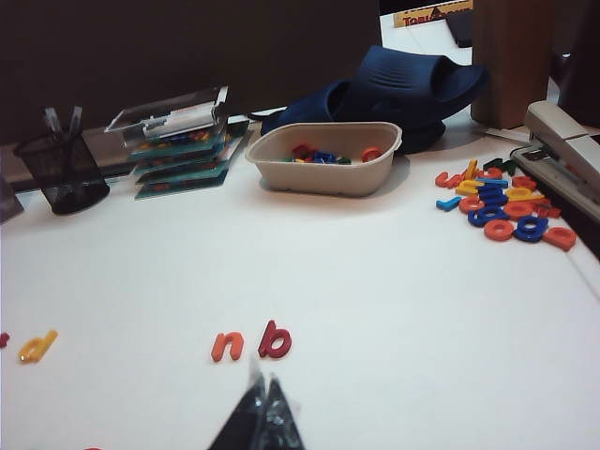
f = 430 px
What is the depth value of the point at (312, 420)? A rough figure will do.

about 27 centimeters

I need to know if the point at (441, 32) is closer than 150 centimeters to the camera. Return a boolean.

true

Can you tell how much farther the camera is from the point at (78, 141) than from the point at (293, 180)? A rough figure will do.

about 8 centimeters

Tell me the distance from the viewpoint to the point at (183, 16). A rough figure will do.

about 65 centimeters

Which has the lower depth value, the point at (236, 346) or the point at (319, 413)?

the point at (319, 413)

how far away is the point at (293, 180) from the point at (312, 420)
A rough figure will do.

about 29 centimeters

